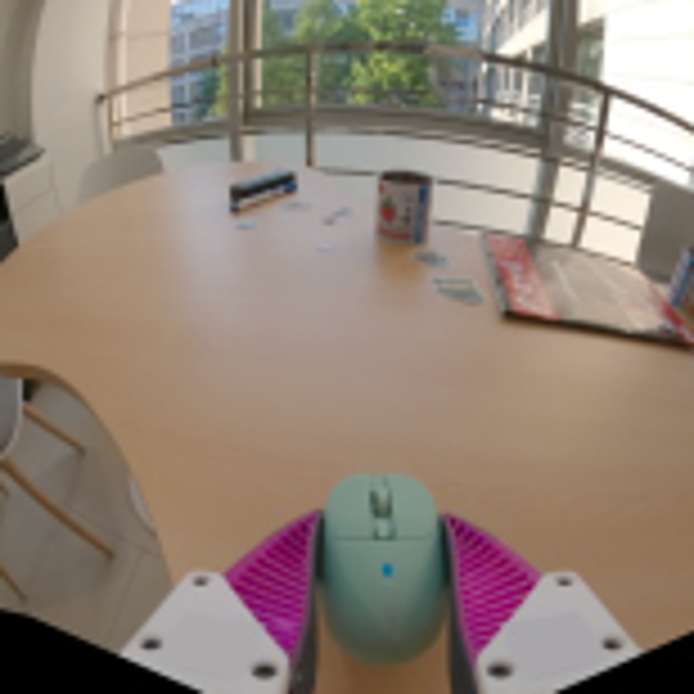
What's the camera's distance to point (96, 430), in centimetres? 124.0 centimetres
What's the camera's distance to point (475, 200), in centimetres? 174.4 centimetres
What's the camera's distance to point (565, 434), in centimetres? 26.1 centimetres
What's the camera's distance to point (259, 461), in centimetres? 25.2 centimetres
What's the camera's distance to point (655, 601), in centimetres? 14.6 centimetres
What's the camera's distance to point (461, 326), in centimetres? 36.5 centimetres
